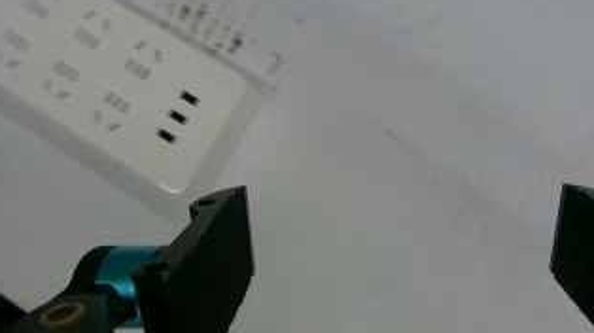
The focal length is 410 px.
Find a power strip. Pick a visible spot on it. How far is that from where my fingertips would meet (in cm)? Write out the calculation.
Where the fingertips would meet: pixel (391, 216), depth ≈ 11.2 cm
Power strip: pixel (101, 80), depth ≈ 26.2 cm
Forward = object depth − fingertip depth = 26.2 − 11.2 = 15.0 cm
Right of the fingertips ≈ -17.4 cm
Down from the fingertips ≈ -7.6 cm
Straight-line distance = √(forward² + right² + down²) = √(15.0² + (-17.4)² + (-7.6)²) = 24.2 cm
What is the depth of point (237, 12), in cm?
29.2
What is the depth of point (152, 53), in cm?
26.2
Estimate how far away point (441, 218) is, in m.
0.273
